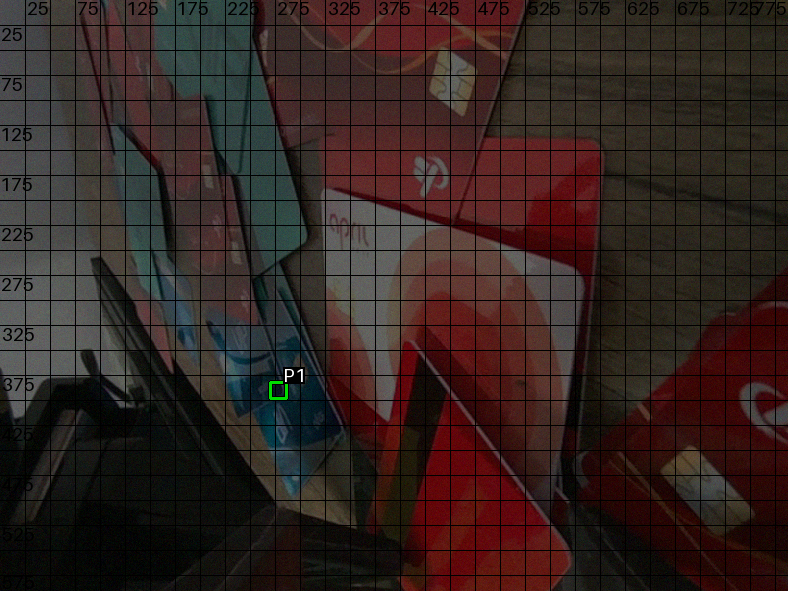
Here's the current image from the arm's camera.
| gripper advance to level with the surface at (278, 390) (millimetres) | 107 |
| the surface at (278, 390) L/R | left |
